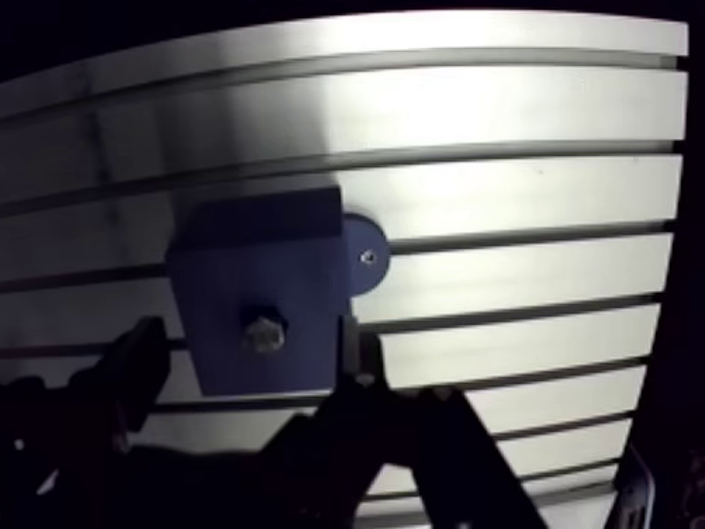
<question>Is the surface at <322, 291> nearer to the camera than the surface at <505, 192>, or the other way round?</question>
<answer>the surface at <322, 291></answer>
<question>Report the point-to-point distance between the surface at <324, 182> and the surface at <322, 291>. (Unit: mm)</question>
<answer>75 mm</answer>
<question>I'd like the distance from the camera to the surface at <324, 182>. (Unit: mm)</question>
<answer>274 mm</answer>
